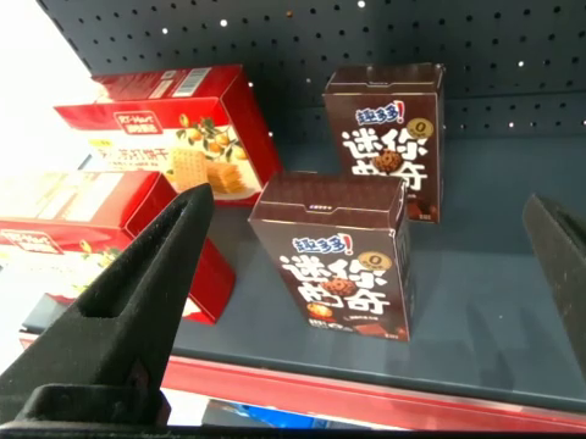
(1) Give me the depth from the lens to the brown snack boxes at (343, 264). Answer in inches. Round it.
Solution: 10 in
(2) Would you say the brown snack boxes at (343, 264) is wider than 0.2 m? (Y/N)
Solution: N
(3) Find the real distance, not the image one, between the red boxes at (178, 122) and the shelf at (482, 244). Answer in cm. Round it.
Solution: 31 cm
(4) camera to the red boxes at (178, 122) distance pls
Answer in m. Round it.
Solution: 0.37 m
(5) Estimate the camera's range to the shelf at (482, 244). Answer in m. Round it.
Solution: 0.38 m
